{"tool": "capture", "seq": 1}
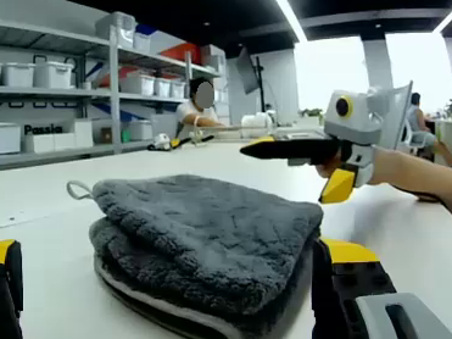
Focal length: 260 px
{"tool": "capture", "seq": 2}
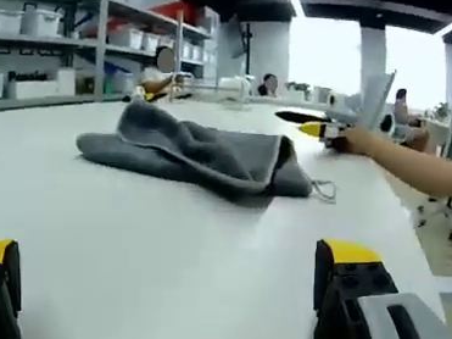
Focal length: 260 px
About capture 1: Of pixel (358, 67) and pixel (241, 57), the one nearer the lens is pixel (241, 57).
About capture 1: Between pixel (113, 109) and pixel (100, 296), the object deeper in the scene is pixel (113, 109).
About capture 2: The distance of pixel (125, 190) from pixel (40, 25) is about 223 centimeters.
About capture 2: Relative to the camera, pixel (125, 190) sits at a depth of 27 centimeters.
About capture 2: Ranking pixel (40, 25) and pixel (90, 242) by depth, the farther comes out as pixel (40, 25).
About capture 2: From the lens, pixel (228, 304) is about 14 centimeters away.
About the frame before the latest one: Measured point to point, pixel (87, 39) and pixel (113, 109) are 78 centimeters apart.
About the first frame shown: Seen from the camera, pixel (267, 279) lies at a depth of 14 centimeters.
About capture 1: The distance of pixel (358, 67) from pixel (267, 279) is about 614 centimeters.
